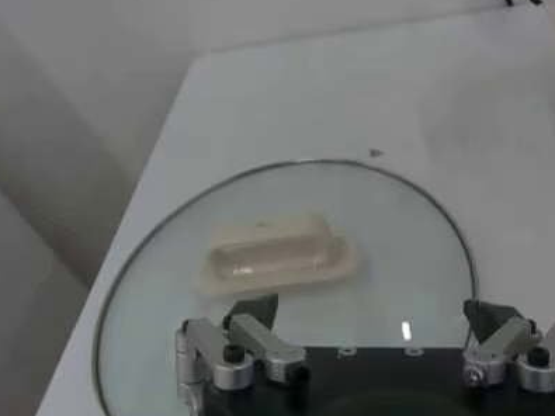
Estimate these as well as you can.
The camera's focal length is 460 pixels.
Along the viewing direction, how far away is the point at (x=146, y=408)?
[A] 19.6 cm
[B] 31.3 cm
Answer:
B
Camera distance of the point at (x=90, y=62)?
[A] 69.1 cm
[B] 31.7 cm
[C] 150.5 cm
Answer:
A
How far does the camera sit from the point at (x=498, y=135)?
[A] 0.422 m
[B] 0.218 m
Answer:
A
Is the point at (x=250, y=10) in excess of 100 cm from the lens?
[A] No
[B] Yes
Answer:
A
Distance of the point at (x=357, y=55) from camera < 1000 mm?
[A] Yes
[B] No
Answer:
A
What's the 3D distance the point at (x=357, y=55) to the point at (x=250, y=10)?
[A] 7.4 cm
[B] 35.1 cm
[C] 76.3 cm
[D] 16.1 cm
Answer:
D
